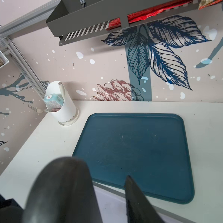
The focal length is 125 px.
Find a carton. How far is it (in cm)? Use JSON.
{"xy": [52, 100], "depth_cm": 55.9}
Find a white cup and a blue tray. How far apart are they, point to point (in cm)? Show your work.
White cup: pixel (64, 113), depth ≈ 57.3 cm
Blue tray: pixel (139, 150), depth ≈ 42.0 cm
Offset in the image plane ≈ 31.1 cm
Depth offset = 57.3 - 42.0 = 15.3 cm
Total distance = √(offset in the image plane² + depth offset²) = √(31.1² + 15.3²) = 34.7 cm
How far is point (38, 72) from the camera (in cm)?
71.4
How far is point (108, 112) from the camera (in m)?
0.59
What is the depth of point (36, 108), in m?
0.78
